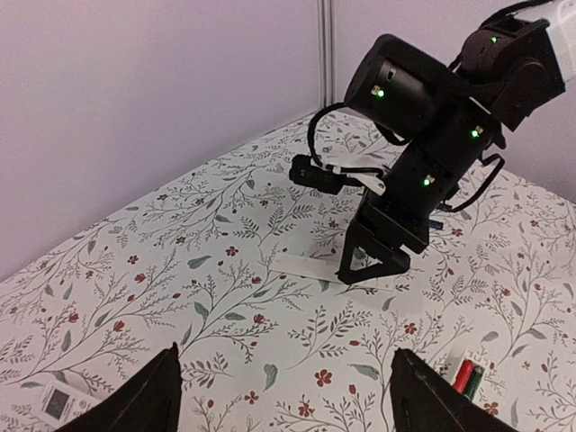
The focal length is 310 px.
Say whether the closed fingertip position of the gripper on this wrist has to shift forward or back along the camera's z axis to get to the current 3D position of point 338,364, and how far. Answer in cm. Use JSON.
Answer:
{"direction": "forward", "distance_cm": 17.1}

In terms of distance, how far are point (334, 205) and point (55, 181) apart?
1.446 ft

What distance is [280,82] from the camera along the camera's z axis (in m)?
0.671

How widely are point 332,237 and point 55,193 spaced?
1.418 ft

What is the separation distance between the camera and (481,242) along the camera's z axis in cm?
37.0

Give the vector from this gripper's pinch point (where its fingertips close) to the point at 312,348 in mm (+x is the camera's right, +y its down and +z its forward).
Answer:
(27, 82, 186)

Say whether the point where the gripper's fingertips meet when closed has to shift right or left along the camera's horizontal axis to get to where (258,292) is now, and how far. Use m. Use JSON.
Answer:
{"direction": "left", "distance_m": 0.030}

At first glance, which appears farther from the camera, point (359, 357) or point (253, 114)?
point (253, 114)

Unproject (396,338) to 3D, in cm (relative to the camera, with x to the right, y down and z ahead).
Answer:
(11.3, 12.8, 27.9)

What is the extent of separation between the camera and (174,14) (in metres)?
0.421

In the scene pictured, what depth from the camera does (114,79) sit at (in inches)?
15.80

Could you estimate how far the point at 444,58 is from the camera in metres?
0.551

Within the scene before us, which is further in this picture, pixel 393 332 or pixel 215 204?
pixel 215 204

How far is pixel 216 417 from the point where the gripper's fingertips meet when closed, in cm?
19.7

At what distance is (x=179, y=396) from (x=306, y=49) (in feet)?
2.493

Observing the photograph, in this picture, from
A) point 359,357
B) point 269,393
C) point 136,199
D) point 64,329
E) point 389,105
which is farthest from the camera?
point 136,199

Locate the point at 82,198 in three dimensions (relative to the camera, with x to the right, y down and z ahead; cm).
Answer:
(-33.7, -2.3, 43.4)

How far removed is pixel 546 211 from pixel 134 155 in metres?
0.736

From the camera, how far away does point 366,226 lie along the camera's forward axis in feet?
0.836

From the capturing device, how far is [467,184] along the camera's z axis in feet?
1.573

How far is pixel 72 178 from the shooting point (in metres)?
0.410

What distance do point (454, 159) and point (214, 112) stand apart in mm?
474

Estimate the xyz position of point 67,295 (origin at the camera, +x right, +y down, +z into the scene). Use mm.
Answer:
(-296, 114, 336)

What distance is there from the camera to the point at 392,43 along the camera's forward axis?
0.185 m

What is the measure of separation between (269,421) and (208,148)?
506 millimetres

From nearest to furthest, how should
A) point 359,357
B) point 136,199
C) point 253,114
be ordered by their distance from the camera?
point 359,357, point 136,199, point 253,114

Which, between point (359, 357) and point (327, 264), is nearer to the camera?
point (359, 357)
